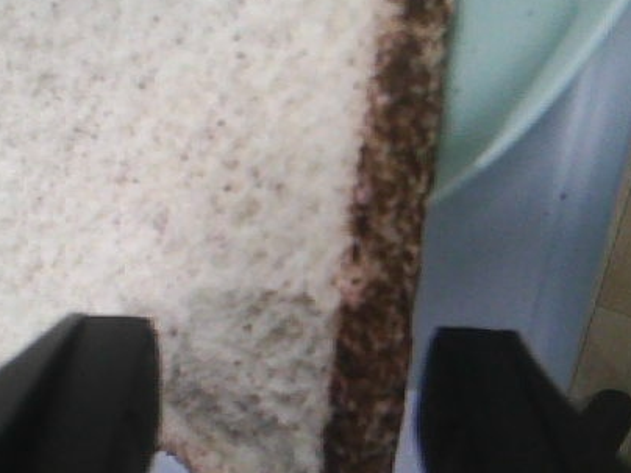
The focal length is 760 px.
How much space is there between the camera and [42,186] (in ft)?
0.48

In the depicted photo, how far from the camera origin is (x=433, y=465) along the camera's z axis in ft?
0.36

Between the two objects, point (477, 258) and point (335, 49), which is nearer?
point (335, 49)

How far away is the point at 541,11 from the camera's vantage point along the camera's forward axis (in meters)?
0.11

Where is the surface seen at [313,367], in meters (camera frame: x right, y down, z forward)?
(0.000, 0.019, 0.113)

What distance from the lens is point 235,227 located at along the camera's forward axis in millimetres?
121

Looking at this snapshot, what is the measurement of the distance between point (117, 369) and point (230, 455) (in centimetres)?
3.1

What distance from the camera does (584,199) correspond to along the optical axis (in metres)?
0.12

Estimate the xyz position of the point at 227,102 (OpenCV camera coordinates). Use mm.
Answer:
(-14, -22, 122)

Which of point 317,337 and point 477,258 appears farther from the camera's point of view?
point 477,258

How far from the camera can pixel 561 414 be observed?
0.312ft

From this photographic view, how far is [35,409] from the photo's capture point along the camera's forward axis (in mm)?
89

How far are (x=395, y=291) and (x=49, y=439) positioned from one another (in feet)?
0.16

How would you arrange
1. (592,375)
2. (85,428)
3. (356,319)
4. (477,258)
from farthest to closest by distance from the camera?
1. (592,375)
2. (477,258)
3. (356,319)
4. (85,428)

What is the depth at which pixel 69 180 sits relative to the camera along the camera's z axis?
0.14 m

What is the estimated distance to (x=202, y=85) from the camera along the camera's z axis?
0.408ft

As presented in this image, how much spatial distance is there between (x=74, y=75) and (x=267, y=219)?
0.05 metres

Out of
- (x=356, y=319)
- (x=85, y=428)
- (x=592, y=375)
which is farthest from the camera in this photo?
(x=592, y=375)

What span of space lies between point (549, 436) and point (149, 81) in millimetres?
84

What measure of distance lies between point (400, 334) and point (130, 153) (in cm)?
5.8

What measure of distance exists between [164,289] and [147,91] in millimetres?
34

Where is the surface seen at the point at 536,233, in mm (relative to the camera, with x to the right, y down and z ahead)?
(37, -1, 129)
